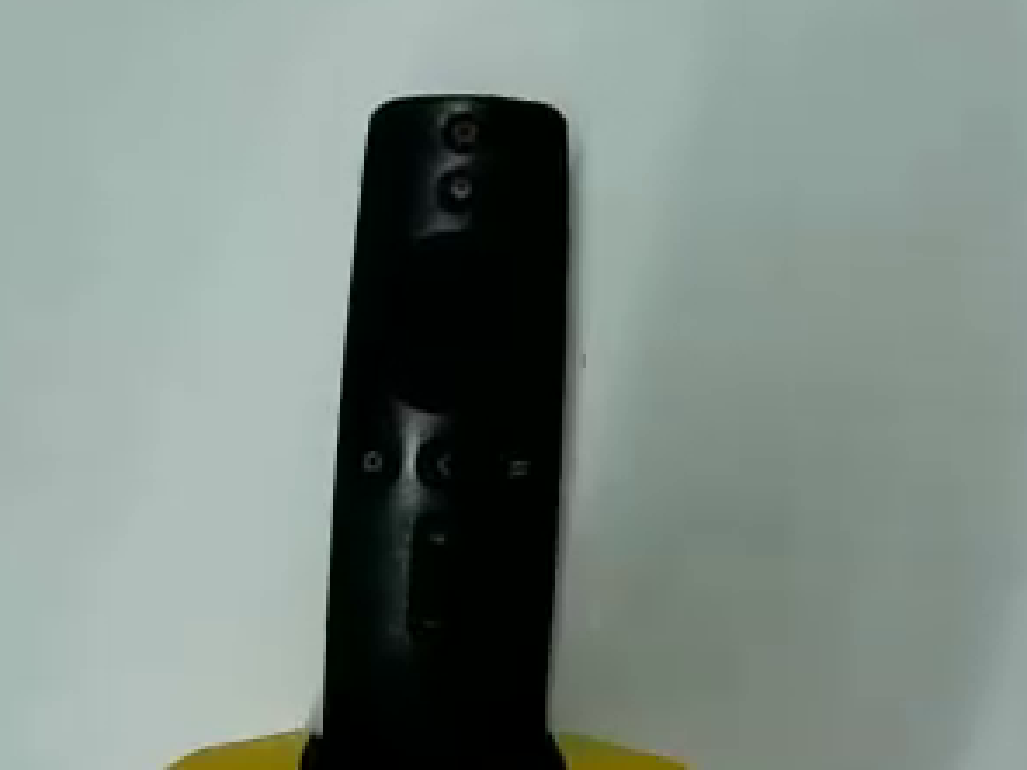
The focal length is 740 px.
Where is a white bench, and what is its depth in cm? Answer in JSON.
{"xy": [928, 279], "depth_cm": 13.7}
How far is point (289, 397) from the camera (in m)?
0.140
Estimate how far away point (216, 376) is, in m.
0.141
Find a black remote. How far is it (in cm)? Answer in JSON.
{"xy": [449, 487], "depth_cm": 10.9}
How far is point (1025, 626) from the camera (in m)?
0.123
